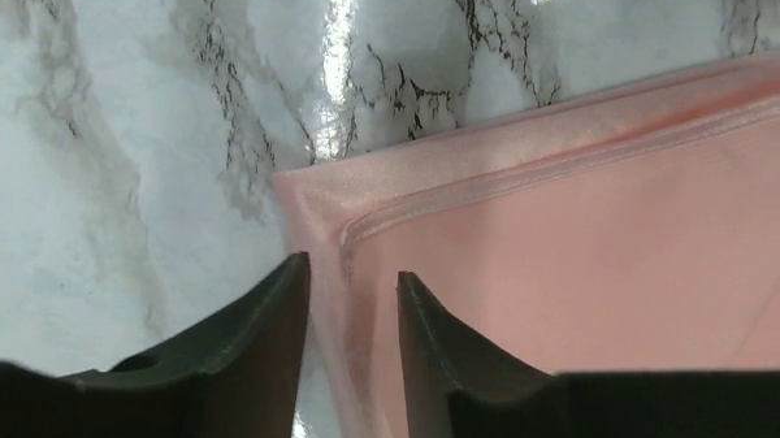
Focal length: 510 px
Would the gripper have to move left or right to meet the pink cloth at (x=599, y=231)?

right

